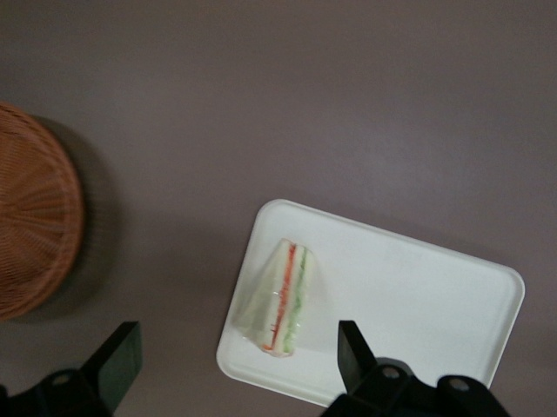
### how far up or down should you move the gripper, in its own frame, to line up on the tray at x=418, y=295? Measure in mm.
down 112 mm

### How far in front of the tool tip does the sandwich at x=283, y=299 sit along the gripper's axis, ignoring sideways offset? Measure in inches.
11 in

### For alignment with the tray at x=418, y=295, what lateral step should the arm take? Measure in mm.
right 204 mm

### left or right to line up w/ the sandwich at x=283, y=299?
right

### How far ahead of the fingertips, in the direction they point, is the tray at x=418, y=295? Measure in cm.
29 cm

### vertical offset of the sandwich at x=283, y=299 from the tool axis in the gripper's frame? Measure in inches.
down 4 in

